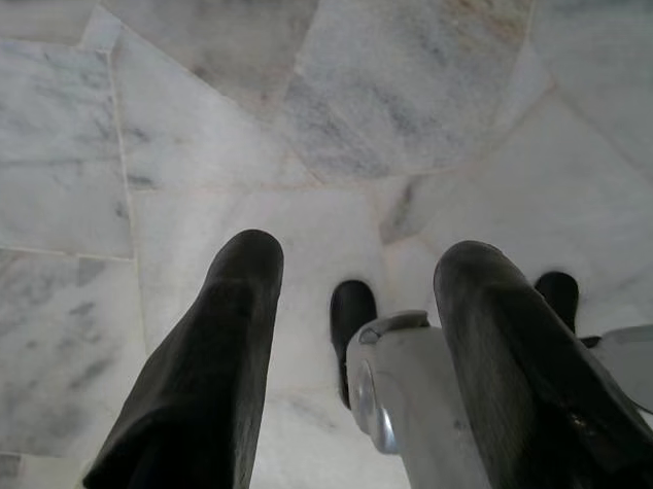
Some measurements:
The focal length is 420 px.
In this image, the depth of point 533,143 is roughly 64 cm.
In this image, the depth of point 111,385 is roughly 65 cm.
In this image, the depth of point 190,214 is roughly 64 cm.
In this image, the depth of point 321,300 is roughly 65 cm.
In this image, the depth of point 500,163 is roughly 64 cm.
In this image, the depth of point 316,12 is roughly 63 cm.
